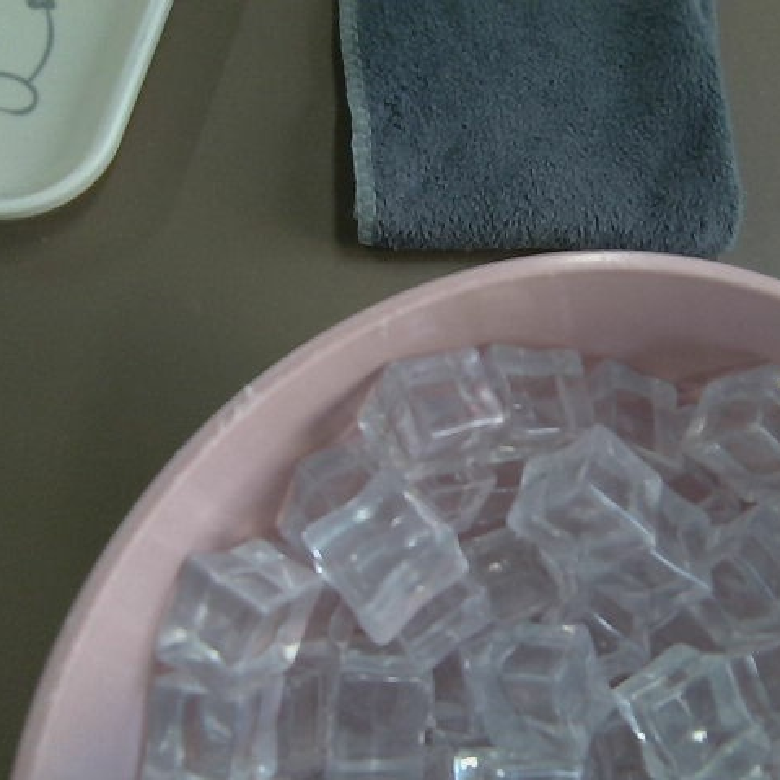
Q1. Estimate depth: the ice @ (x=241, y=606). [cm] Return JSON.
A1. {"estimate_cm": 15}

Q2. Order the grey cloth and the pink bowl by distance to the camera: which is closest? Return JSON.
A2. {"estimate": "pink bowl"}

Q3. What's the grasp width for the ice @ (x=241, y=606)? [cm] Return JSON.
A3. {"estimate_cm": 3}

